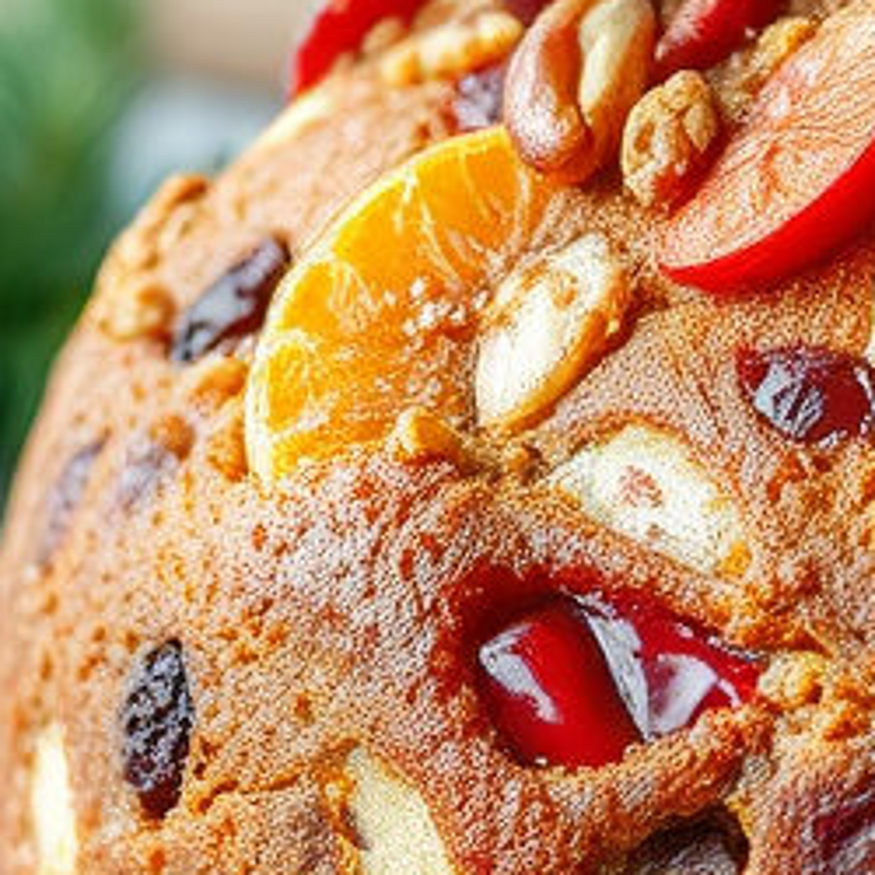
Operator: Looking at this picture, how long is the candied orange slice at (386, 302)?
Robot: Estimated 4.1 cm.
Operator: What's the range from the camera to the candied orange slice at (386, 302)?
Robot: Somewhere near 63.2 cm.
